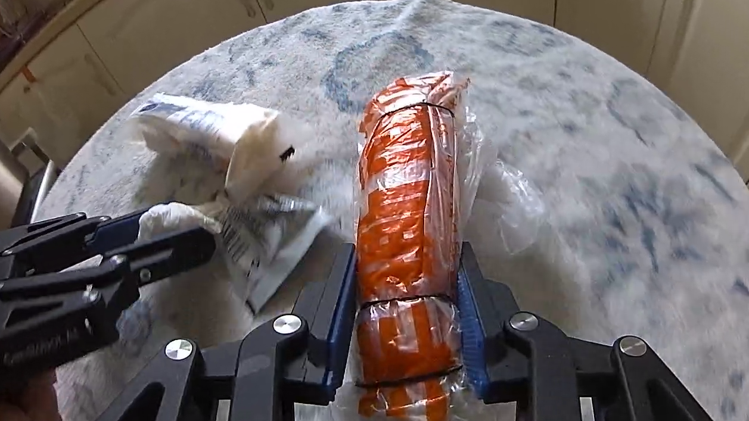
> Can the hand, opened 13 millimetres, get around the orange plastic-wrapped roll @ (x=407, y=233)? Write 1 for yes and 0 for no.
0
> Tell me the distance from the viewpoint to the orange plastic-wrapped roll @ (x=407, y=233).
About 10.4 centimetres
